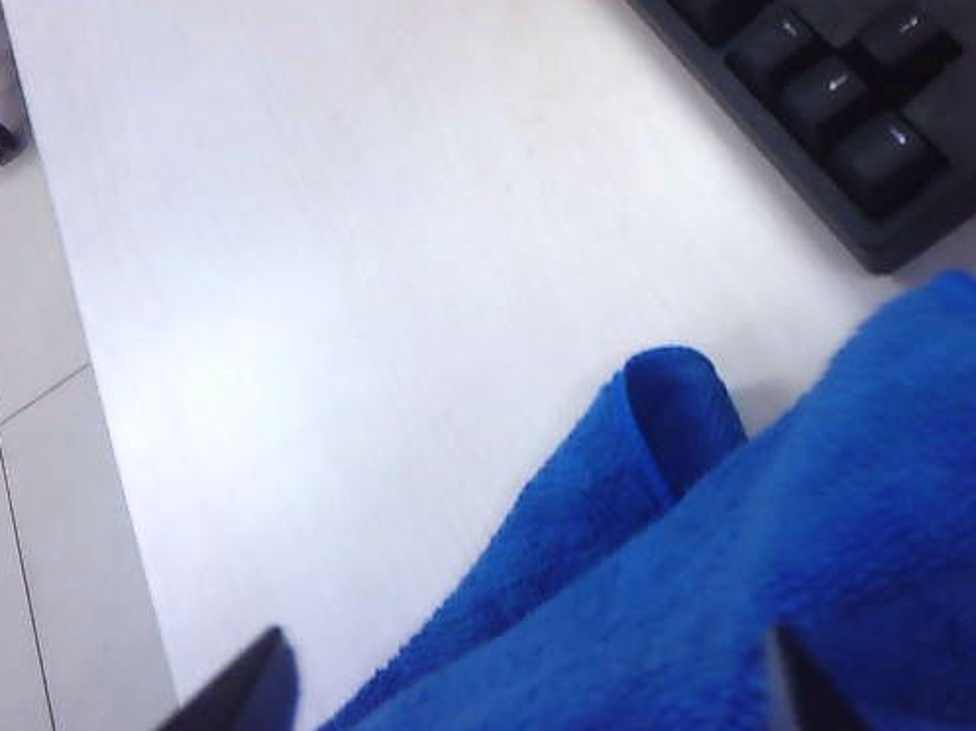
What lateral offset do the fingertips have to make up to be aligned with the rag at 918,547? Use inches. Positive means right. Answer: +2.0
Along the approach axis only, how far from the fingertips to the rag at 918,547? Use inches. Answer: 1.0
